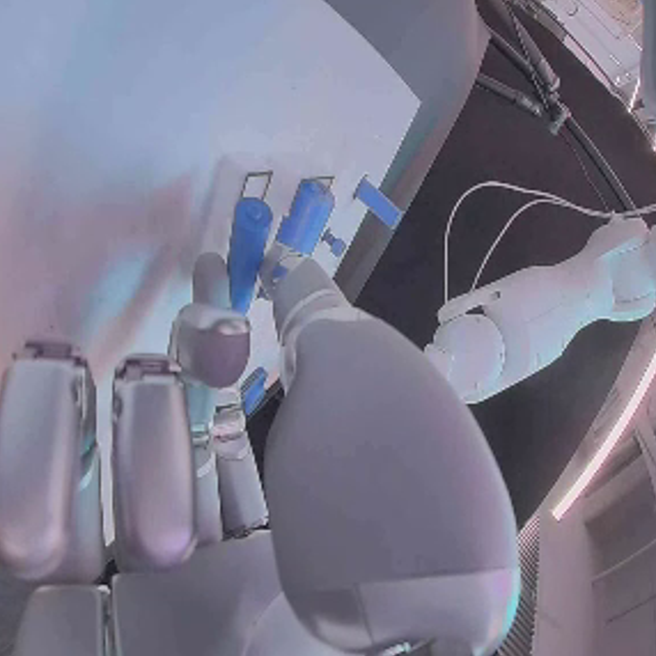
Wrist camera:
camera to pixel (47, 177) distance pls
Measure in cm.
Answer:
5.7 cm
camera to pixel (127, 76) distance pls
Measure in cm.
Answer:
6.4 cm
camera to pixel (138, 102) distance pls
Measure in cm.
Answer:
7.1 cm
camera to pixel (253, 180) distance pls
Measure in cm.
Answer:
12.7 cm
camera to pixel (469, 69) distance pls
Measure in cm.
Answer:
45.6 cm
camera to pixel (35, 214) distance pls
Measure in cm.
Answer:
5.8 cm
